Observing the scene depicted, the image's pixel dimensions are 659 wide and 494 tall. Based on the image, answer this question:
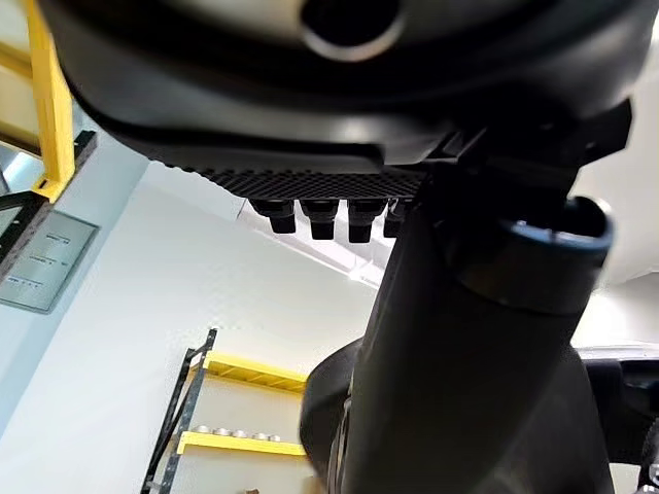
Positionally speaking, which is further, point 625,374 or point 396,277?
point 625,374

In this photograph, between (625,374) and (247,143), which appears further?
(625,374)

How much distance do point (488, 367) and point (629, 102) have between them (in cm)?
5.3

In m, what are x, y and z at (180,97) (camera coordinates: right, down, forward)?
(-0.029, -0.028, 0.055)

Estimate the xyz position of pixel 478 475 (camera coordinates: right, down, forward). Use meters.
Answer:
(0.032, 0.052, 0.075)

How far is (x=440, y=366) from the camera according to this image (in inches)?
2.60

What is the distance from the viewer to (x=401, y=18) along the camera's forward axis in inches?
1.72

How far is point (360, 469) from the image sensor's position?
86 mm

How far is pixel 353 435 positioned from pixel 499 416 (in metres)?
0.041

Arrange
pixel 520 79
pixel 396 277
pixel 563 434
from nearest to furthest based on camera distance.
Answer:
pixel 520 79 < pixel 396 277 < pixel 563 434

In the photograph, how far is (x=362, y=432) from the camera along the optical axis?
3.24 inches

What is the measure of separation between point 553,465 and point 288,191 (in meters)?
0.133

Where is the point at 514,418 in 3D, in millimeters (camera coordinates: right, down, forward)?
(37, 34, 67)

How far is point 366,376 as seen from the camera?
7.9cm

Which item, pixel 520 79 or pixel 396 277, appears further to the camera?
pixel 396 277

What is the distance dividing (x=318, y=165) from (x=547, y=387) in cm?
6.7

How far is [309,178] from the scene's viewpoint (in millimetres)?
79

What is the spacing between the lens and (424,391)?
0.226ft

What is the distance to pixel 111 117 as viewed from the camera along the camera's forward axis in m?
0.061

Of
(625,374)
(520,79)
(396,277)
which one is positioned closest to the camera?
(520,79)

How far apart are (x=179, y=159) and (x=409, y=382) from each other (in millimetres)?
71

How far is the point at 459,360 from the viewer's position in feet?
0.211
